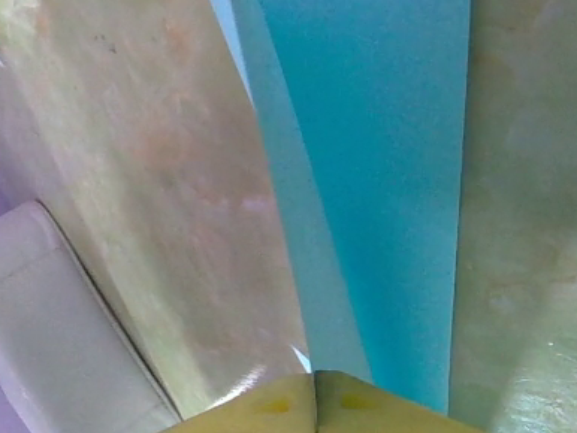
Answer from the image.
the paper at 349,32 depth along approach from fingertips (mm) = 47
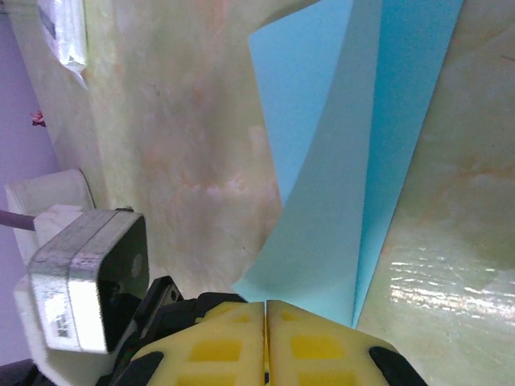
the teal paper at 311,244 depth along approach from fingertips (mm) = 45
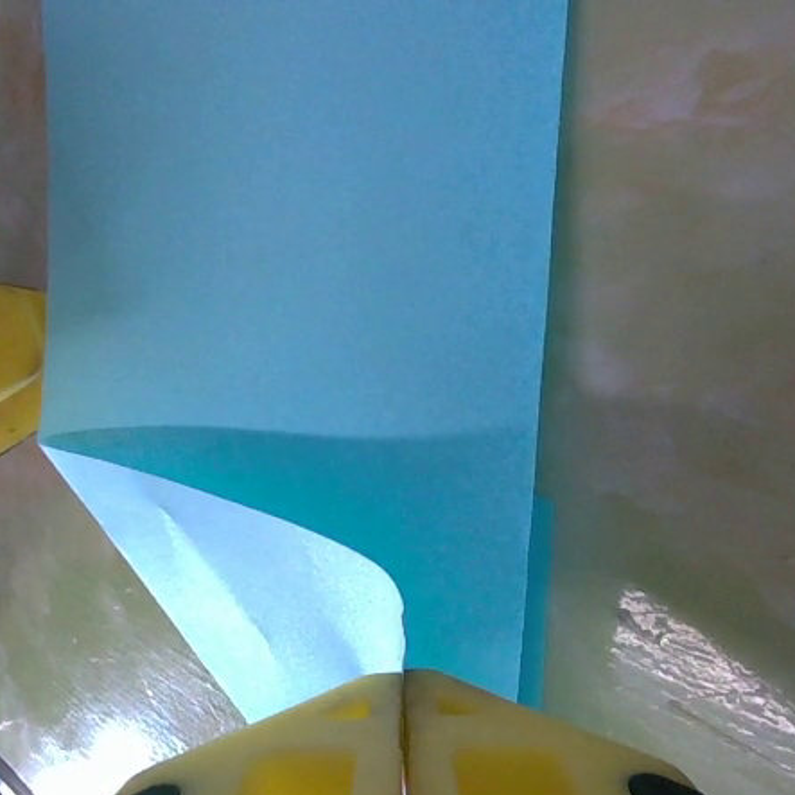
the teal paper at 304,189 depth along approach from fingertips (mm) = 73
